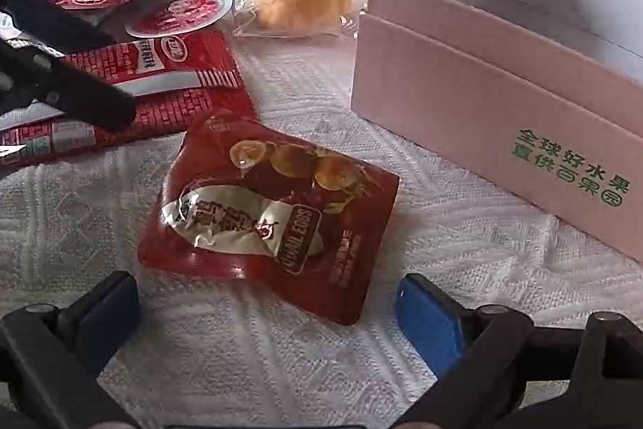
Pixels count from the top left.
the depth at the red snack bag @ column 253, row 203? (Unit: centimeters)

15.9

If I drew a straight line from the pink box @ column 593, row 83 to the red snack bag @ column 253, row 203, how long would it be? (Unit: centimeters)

11.9

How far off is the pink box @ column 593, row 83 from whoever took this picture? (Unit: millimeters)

144

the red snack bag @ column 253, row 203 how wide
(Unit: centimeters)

7.2

